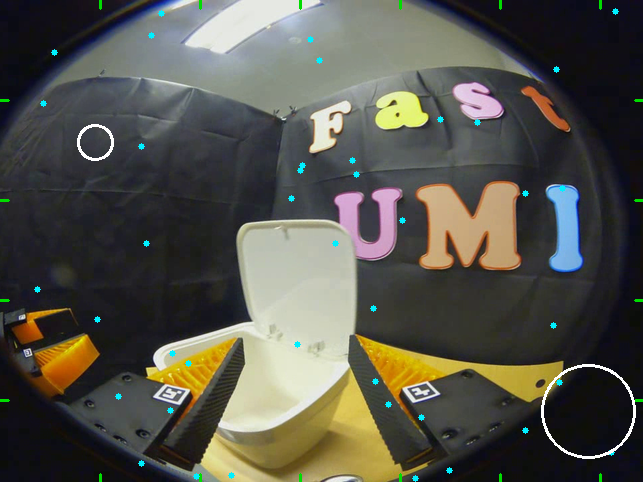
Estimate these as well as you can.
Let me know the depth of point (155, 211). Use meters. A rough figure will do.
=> 0.85 metres
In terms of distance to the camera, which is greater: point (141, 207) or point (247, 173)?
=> Point (247, 173)
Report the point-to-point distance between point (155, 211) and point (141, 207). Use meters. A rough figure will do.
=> 0.08 metres
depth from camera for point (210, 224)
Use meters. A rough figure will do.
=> 1.03 metres
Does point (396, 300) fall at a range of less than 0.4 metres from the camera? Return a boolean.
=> False
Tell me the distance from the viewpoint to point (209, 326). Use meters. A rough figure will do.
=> 1.01 metres
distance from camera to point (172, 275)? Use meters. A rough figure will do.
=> 0.90 metres
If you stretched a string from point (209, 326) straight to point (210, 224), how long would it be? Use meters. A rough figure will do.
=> 0.64 metres
